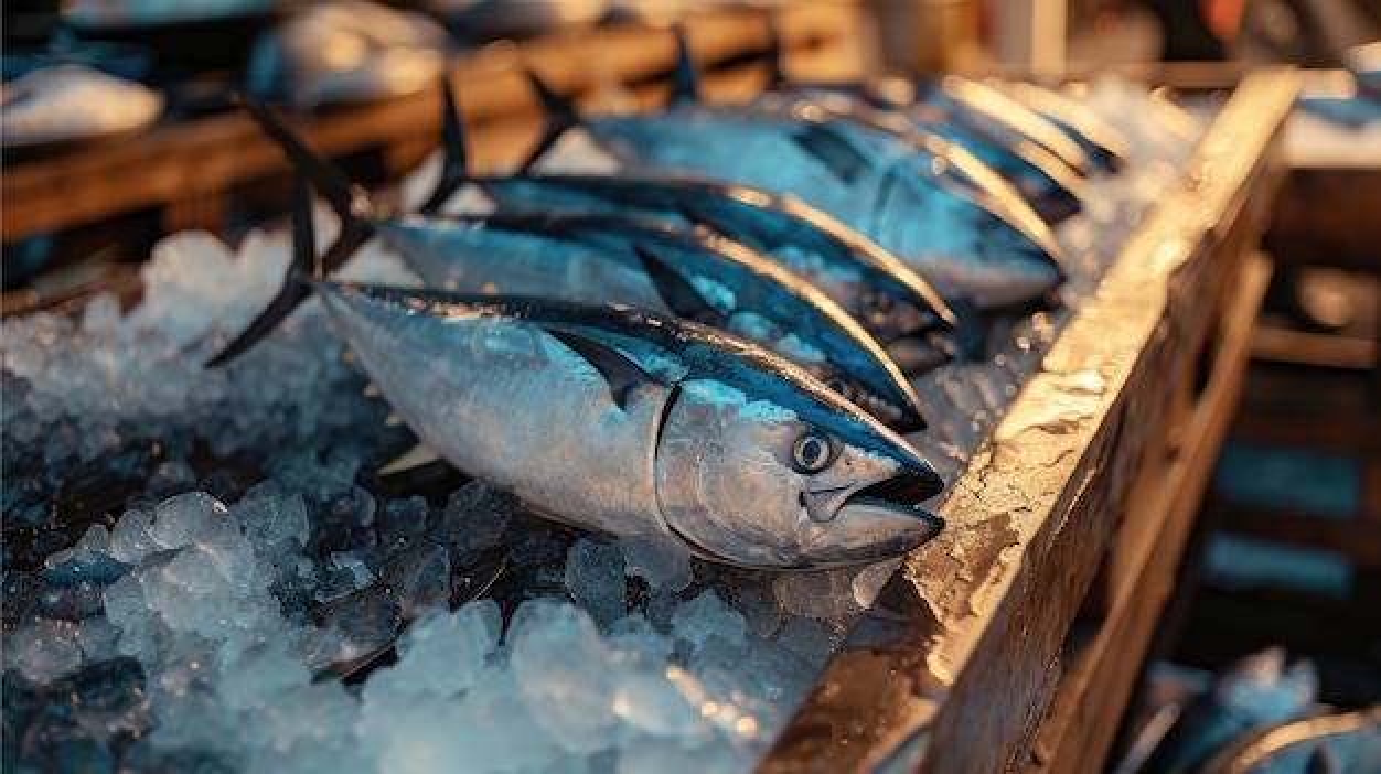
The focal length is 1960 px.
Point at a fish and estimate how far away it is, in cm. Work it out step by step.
Location: (609, 276)
Edge pixels: (252, 111), (907, 382)
Apparent size = sqrt((907 - 252)^2 + (382 - 111)^2) = 709 px
Real size: about 53.0 cm
Distance from the camera = focal length * real size / apparent size = 1960 * 53.0 / 709 = 146.5 cm
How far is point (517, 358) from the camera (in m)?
1.306
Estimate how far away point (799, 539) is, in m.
1.184
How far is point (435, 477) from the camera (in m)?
1.399
